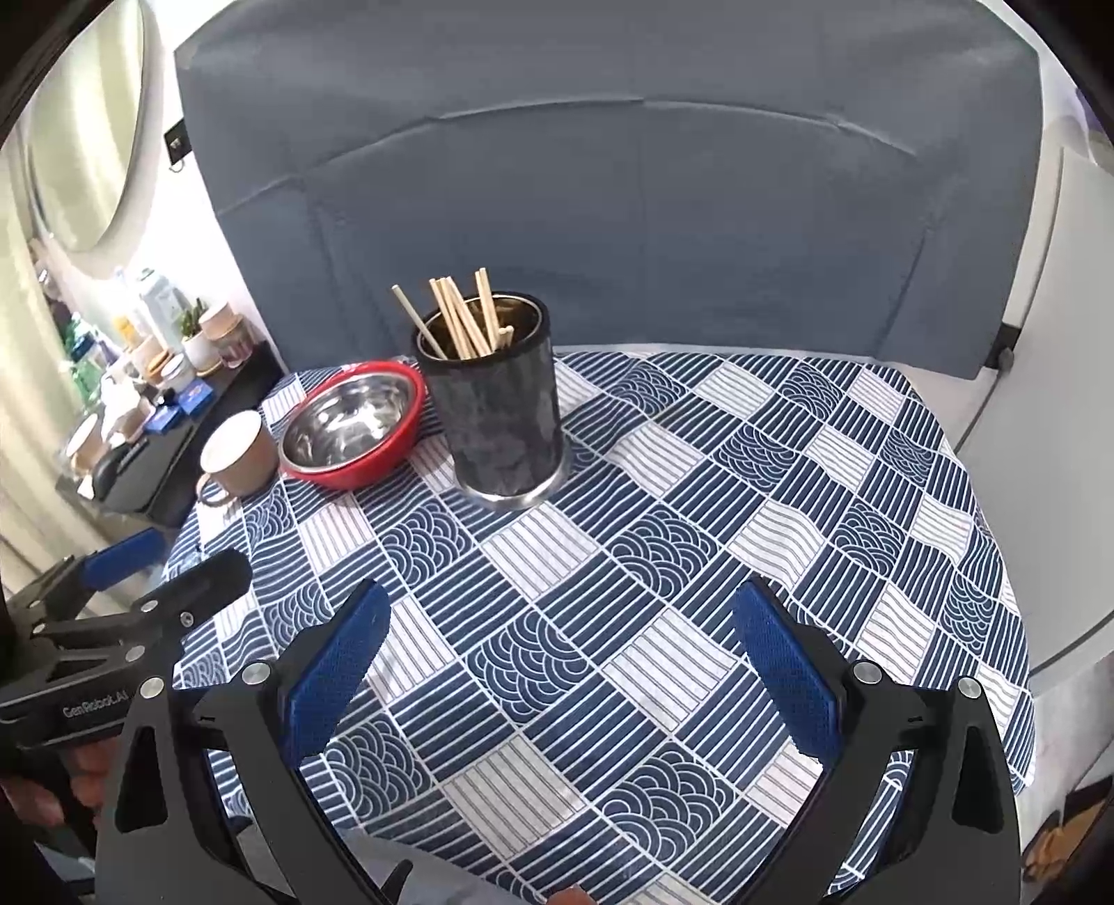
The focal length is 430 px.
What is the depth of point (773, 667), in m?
0.087
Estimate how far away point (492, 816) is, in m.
0.216
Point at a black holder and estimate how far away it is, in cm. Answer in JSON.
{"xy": [496, 404], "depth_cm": 30.4}
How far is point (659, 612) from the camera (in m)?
0.310
